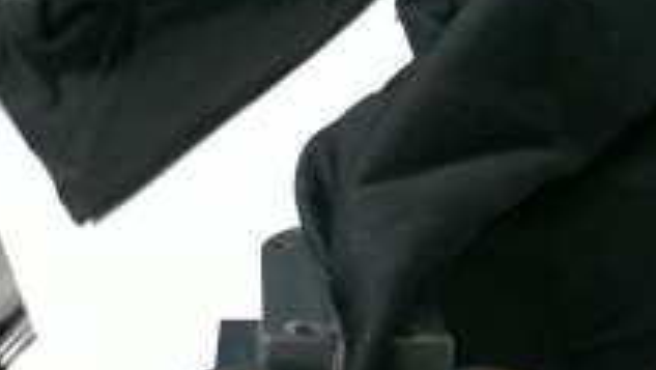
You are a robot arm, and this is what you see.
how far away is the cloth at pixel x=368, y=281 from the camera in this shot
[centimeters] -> 9cm
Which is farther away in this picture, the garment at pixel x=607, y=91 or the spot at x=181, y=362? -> the spot at x=181, y=362
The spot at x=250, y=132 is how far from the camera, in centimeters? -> 24cm
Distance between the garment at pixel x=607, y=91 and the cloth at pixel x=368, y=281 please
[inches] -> 3in
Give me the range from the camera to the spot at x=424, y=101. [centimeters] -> 12cm
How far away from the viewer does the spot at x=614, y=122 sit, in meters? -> 0.13m
